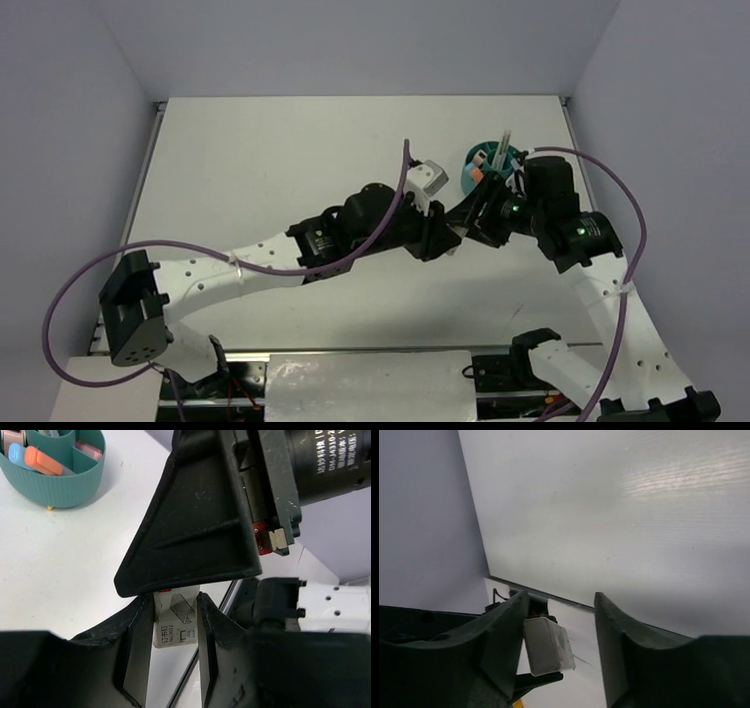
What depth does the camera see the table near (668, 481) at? 298 mm.
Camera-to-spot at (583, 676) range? 575 mm.
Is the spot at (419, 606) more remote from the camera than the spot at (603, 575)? Yep.
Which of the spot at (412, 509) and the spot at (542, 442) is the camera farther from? The spot at (412, 509).
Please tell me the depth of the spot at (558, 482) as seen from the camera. 447 mm.
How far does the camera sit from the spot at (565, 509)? 455 mm.
